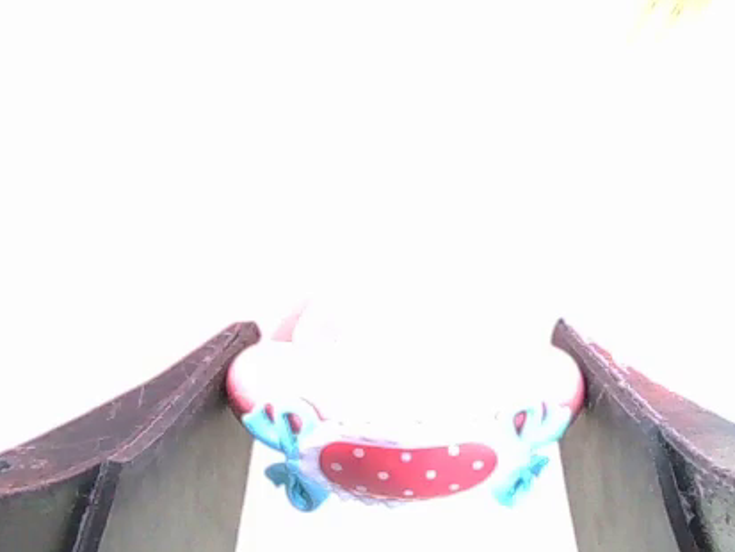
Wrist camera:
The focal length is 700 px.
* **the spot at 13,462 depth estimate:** 3.1 inches.
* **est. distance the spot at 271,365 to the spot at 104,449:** 1.5 inches.
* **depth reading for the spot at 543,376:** 4.5 inches.
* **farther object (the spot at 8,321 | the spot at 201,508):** The spot at 8,321.
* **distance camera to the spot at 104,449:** 3.3 inches.
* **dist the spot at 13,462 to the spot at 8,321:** 3.9 inches.
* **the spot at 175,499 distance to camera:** 3.7 inches.
